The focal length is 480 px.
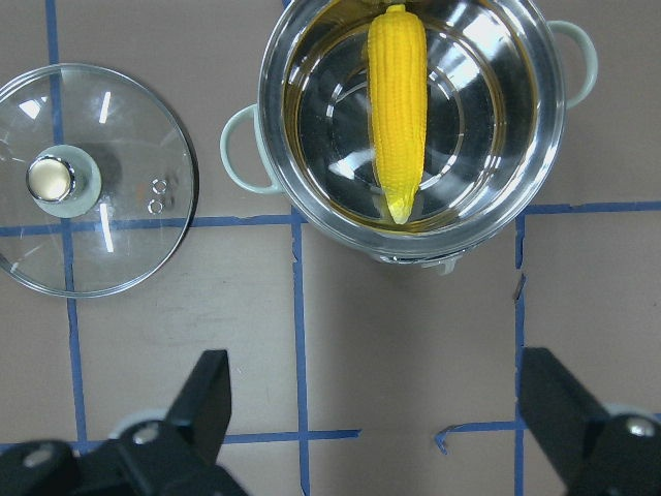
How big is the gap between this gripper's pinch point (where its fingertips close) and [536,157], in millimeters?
284

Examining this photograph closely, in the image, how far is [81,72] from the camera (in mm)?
490

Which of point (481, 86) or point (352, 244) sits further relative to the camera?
point (481, 86)

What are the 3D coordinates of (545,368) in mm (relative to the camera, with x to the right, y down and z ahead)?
(55, 33, 129)

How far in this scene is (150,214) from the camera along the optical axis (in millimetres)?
504

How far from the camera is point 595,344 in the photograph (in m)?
0.530

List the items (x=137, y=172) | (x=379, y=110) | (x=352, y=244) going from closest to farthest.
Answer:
(x=352, y=244), (x=379, y=110), (x=137, y=172)

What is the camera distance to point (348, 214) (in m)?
0.411

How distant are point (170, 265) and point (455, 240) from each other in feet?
0.977

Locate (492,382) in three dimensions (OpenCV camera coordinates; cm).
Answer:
(16.8, 15.0, 53.0)

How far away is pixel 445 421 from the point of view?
531mm

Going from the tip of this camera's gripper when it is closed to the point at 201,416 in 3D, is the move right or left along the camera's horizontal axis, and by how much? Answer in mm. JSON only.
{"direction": "left", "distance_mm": 44}

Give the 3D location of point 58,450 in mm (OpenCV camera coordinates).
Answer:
(-56, 41, 96)

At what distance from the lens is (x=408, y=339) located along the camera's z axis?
52.3 cm

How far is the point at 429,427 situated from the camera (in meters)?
0.531

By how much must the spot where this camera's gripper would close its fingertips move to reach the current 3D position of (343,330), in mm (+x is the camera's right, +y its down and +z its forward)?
(-7, 52, 361)

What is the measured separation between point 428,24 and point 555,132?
5.81 inches

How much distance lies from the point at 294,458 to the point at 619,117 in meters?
0.506

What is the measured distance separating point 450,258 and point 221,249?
242mm

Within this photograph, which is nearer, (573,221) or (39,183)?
(39,183)

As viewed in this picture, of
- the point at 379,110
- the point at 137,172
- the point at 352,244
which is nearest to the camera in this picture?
the point at 352,244

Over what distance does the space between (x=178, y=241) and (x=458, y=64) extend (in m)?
0.326

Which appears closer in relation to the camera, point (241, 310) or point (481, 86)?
point (481, 86)

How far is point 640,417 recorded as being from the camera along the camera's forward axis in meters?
0.101

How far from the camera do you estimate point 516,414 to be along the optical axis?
53.3cm

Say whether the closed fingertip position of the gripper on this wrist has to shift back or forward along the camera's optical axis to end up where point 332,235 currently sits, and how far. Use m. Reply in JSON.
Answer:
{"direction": "forward", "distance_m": 0.227}

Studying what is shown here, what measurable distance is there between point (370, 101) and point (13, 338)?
44.5 cm
